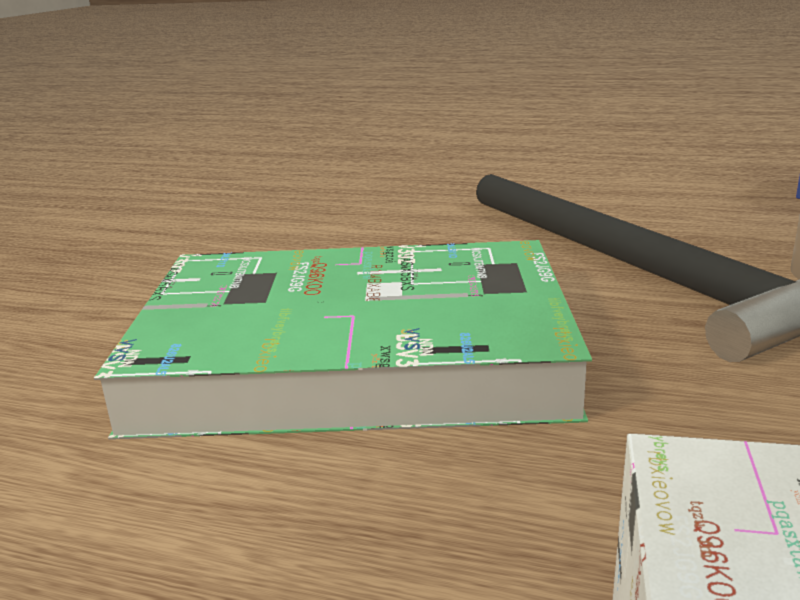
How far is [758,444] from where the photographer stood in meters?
0.202

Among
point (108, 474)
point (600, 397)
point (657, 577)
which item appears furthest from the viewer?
point (600, 397)

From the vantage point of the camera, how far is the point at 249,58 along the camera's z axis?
151.1 centimetres

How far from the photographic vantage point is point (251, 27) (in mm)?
2076

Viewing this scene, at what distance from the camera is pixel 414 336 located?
0.360 m

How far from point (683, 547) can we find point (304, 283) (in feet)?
0.927

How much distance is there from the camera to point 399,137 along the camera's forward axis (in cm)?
85.8

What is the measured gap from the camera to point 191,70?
1.399 m

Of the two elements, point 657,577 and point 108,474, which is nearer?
point 657,577

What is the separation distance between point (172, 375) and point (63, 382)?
0.097 meters

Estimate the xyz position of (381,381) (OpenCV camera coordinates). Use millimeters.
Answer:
(-8, 35, 341)

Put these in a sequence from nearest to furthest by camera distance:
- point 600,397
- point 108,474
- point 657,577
point 657,577, point 108,474, point 600,397

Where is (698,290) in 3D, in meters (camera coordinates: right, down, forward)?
(0.171, -0.005, 0.453)

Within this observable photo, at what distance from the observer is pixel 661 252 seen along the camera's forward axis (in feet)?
1.540

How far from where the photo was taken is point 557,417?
34.8cm

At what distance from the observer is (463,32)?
68.77 inches

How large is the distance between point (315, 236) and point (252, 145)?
0.314 metres

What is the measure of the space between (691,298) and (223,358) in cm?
27.0

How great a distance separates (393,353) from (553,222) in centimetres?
24.0

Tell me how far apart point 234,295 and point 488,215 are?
257 mm

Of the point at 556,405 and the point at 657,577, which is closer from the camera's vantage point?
the point at 657,577

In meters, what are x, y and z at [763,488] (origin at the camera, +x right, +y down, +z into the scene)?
(0.086, 0.044, 0.187)
